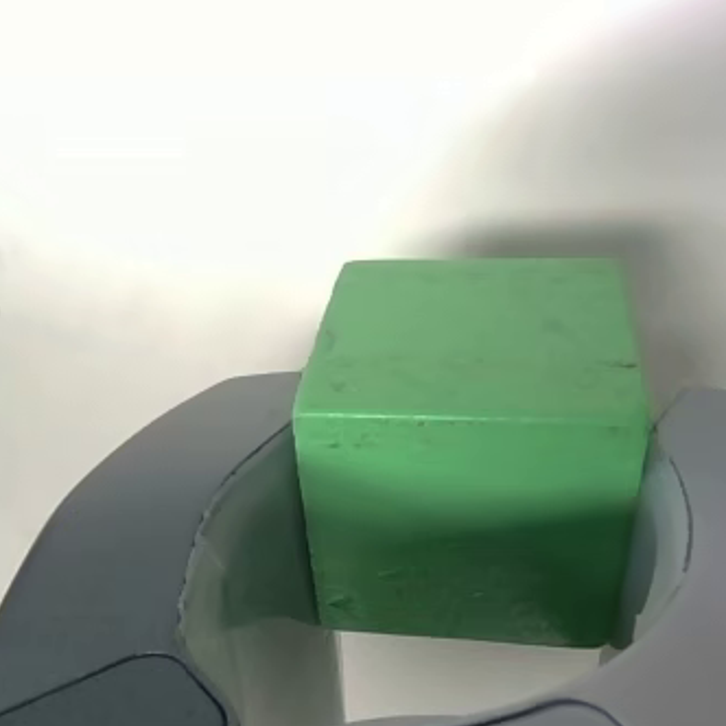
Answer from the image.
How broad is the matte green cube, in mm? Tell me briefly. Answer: The matte green cube has a width of 39mm.
